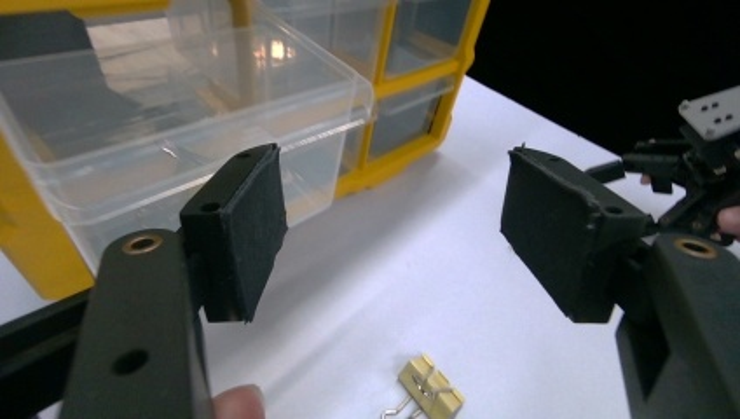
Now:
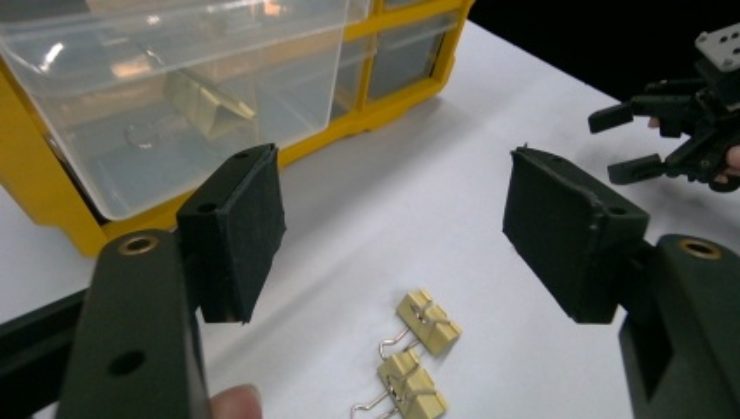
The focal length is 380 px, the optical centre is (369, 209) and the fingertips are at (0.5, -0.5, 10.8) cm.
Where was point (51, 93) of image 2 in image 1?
[84, 222]
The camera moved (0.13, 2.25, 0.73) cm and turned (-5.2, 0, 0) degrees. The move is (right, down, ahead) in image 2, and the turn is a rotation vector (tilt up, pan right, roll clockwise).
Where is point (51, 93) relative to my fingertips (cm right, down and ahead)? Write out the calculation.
Match in image 1: (84, 222)
Lens distortion: small
Corrected for the turn = (84, 222) rotated by (5.2, 0, 0) degrees = (84, 187)
Shift in y = 187 - 93 = 94 px
Pixels from centre = 187 - 209 = -22 px
Depth = (focal length * move down - pixels from centre * move ahead) / shift = (380 * 2.25 - (-22) * 0.73) / 94 = (855 - (-16.06)) / 94 = 871.06 / 94 = 9.3 cm
Right of the camera ≈ -7.9 cm
Down from the camera ≈ -2.9 cm
Offset = (right, down, depth) - fingertips = (-7.9, -2.9, 9.3) - (0.5, -0.5, 10.8) = (-8.4, -2.4, -1.5) cm
Between the fingers? no
